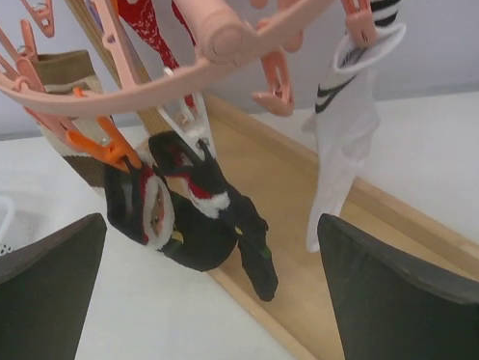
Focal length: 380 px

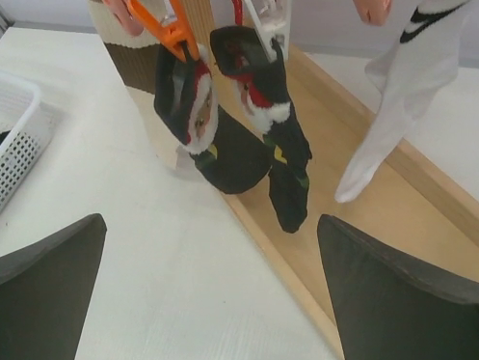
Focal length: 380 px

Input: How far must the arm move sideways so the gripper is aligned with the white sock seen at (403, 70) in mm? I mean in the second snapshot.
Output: right: 149
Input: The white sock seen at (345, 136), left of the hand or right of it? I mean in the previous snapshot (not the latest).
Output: right
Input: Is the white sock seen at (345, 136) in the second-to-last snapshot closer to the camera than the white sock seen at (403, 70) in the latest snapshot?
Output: No
